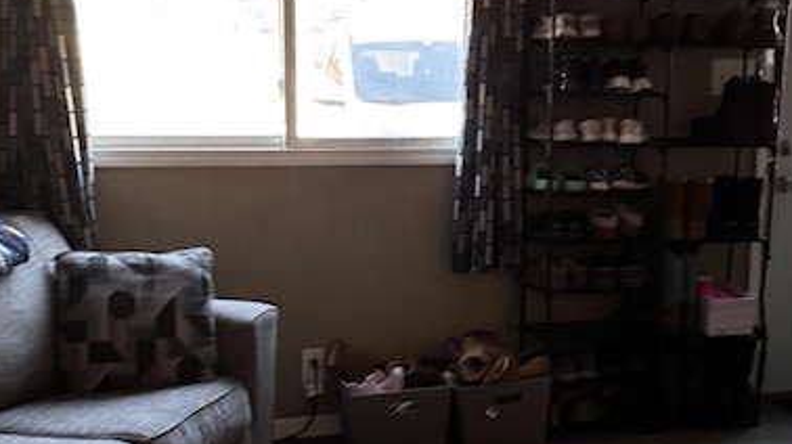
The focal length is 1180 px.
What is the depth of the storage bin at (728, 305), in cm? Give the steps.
Edges: (698, 308), (759, 308)
Actual span: about 21.8 cm
Apparent span = 759 - 698 = 61 px
Depth = focal length * actual span / apparent span = 1180 * 21.8 / 61 = 421.7 cm
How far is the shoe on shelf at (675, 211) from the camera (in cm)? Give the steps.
Edges: (675, 180), (674, 242)
Actual span: about 21.9 cm
Apparent span = sqrt((675 - 674)^2 + (242 - 180)^2) = 62 px
Depth = focal length * actual span / apparent span = 1180 * 21.9 / 62 = 416.8 cm
